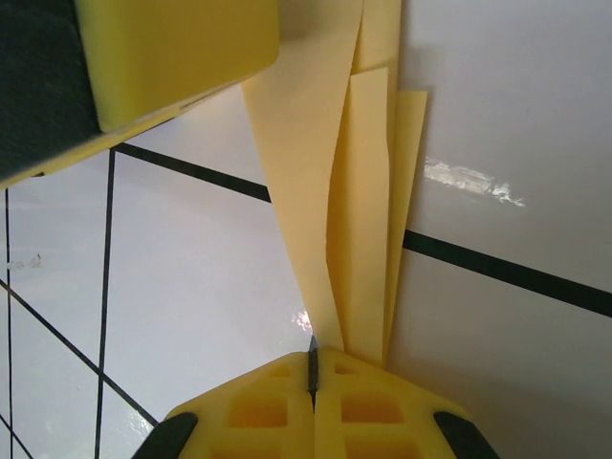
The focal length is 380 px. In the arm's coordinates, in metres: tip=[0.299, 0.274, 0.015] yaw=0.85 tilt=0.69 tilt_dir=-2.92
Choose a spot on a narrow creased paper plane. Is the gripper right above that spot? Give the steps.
Narrow creased paper plane: pixel (359, 191)
Where the gripper would land: (325, 364)
Error right in the image ≈ 0.012 m
Error up in the image ≈ 0.044 m
Image right, in the arm's axes = (cos(yaw), sin(yaw)) = (cos(0.85), sin(0.85)) = (0.660, 0.751)
Image up, in the arm's axes = (-sin(yaw), cos(yaw)) = (-0.751, 0.660)
Move = error right × image right + error up × image up = 0.012 × (0.660, 0.751) + 0.044 × (-0.751, 0.660) = (-0.025, 0.038) m
Target = tip + move = (0.299, 0.274) + (-0.025, 0.038) = (0.274, 0.312) m
Distance to move = √((-0.025)² + 0.038²) = 0.045 m
Lined up (within 0.02 m)? 0.045 ≥ 0.02, so no
